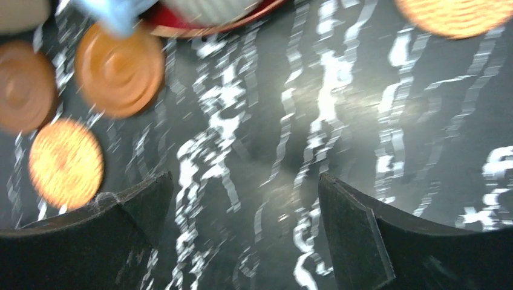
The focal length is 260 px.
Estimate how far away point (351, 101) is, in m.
0.243
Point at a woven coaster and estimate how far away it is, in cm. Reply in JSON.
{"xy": [65, 157], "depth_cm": 31.8}
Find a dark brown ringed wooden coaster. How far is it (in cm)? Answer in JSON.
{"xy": [29, 101], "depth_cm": 32.2}
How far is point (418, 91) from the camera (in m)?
0.229
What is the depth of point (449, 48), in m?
0.221
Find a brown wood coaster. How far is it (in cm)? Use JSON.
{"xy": [118, 63], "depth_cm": 28.9}
